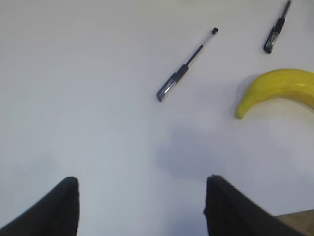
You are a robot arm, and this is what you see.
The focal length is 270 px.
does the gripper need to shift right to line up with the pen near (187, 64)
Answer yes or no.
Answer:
yes
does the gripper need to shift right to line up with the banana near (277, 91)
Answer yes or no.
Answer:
yes
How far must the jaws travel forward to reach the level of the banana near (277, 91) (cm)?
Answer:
25.5 cm
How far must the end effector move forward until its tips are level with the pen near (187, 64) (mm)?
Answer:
303 mm
